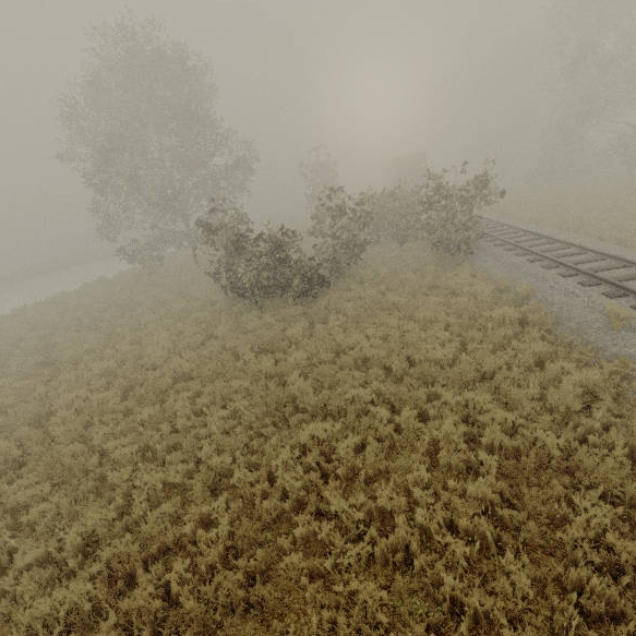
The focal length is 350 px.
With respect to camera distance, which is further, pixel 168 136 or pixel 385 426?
pixel 168 136

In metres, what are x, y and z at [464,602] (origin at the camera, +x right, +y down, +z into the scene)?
(1.69, 3.28, 3.89)

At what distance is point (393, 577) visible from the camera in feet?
14.7

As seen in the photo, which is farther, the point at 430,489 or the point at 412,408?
the point at 412,408

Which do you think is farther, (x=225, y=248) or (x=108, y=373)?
(x=225, y=248)

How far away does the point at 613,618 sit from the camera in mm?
3648

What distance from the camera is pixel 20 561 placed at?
5.46 meters

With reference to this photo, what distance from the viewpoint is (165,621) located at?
15.1 feet

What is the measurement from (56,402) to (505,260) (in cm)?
1603

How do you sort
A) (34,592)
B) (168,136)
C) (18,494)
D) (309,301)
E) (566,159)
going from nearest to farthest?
(34,592)
(18,494)
(309,301)
(168,136)
(566,159)

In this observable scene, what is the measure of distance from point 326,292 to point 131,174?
1345 centimetres

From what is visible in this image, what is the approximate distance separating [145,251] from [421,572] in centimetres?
2570

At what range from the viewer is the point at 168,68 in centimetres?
2055

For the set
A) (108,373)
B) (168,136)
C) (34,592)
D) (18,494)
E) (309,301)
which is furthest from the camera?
(168,136)

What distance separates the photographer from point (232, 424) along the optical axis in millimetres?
8085

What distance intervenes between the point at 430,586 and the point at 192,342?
10661mm

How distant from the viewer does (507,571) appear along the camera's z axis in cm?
395

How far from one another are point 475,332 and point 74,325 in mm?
19062

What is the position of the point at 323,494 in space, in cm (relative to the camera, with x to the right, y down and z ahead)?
(10, 290, 565)

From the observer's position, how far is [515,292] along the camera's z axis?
11175 mm

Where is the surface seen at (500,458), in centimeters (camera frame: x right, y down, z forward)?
(314, 242, 584)
